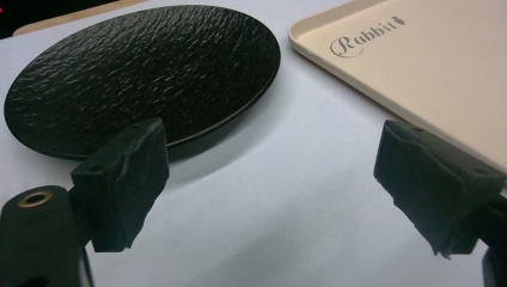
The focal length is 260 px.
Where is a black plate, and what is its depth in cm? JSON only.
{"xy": [178, 62], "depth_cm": 22.2}
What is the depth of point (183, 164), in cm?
16.3
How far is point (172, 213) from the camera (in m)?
0.140
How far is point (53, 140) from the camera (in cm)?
16.2
